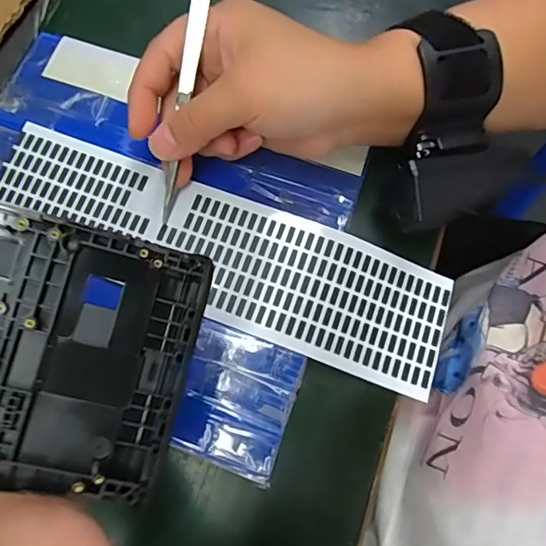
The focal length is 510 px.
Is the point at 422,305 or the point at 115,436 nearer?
the point at 115,436

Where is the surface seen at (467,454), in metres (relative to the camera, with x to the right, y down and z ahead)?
(0.076, 0.071, 0.210)

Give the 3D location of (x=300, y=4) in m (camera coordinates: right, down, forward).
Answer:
(0.016, -0.171, 0.318)

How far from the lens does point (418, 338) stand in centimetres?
26.5

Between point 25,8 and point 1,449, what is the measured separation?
281 millimetres

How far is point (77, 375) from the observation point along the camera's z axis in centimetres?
14.5

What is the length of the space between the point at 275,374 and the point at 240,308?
0.118 feet

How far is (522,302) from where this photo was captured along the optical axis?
245 millimetres

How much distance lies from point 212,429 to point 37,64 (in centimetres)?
23.2

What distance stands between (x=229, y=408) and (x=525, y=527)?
0.124m

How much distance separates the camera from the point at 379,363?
0.847 feet

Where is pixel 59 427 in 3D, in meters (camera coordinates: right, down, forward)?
(-0.062, 0.044, 0.142)

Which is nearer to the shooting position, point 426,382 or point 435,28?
point 435,28

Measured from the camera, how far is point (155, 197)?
26.3cm

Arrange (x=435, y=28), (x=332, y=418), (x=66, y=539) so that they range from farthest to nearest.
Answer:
(x=332, y=418), (x=435, y=28), (x=66, y=539)

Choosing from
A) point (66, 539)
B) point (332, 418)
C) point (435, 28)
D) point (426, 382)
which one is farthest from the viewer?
point (332, 418)

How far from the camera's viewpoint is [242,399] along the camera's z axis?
243mm

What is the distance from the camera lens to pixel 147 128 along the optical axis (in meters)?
0.234

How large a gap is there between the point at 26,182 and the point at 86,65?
8.2 cm

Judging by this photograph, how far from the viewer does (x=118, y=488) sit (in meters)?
0.142

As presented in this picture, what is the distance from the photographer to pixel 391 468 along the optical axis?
0.915 ft

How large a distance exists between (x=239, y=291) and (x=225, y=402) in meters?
0.054

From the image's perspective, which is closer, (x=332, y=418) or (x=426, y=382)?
(x=426, y=382)
